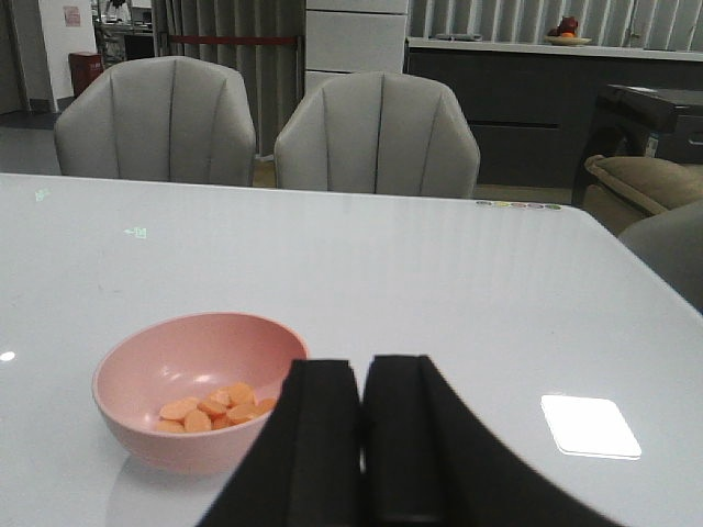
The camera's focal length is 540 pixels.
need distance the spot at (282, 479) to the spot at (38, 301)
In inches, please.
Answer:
21.6
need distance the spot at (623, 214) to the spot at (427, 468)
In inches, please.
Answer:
61.2
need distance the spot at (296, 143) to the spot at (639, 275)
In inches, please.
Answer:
32.2
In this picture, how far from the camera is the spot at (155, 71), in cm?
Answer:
137.6
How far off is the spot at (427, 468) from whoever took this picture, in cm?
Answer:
8.5
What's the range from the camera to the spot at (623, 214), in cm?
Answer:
145.6
